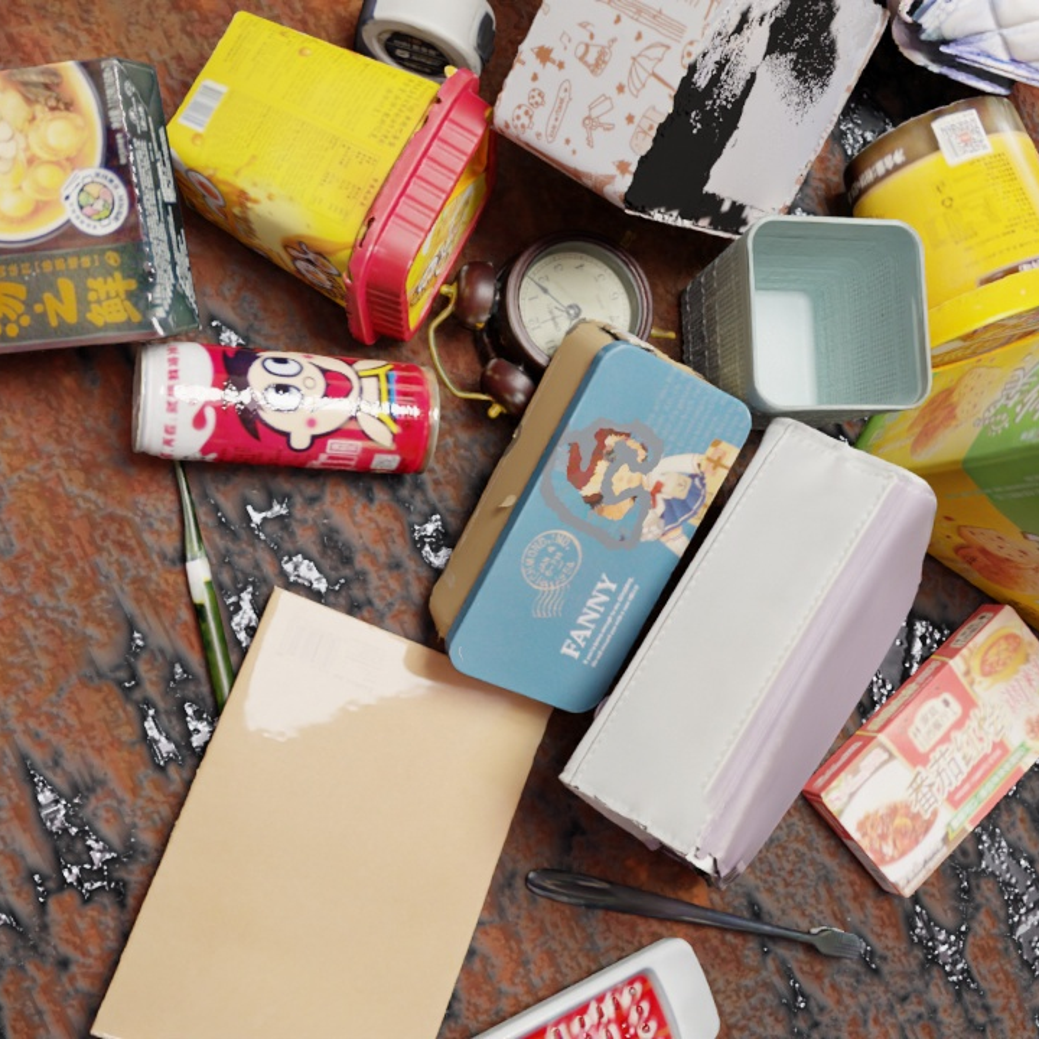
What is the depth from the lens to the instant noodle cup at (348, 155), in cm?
60.9
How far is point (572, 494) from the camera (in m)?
0.59
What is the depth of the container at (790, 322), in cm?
65.9
